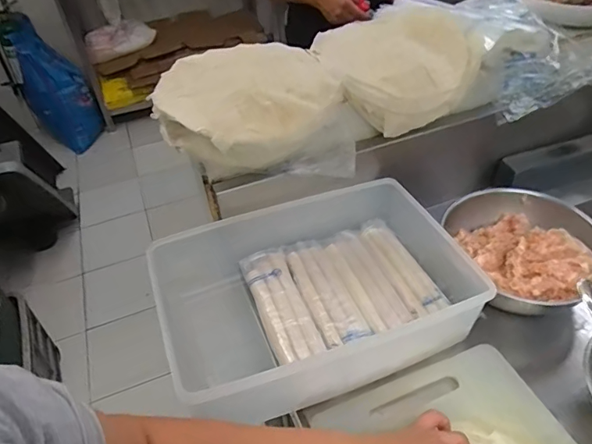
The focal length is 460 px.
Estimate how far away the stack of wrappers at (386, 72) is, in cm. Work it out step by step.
Endpoints: (344, 93), (482, 39)
Physical span ≈ 23.3 cm
Span in pixels = √((482 − 344)² + (93 − 39)²) = 148 px
Depth = focal length × physical span / span in pixels = 460 × 23.3 / 148 = 72.4 cm
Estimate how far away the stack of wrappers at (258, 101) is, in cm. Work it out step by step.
Endpoints: (153, 116), (341, 84)
Physical span ≈ 27.2 cm
Span in pixels = √((341 − 153)² + (116 − 84)²) = 191 px
Depth = focal length × physical span / span in pixels = 460 × 27.2 / 191 = 65.5 cm
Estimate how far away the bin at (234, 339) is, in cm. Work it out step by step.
Endpoints: (171, 378), (492, 281)
Physical span ≈ 44.9 cm
Span in pixels = √((492 − 171)² + (378 − 281)²) = 335 px
Depth = focal length × physical span / span in pixels = 460 × 44.9 / 335 = 61.7 cm
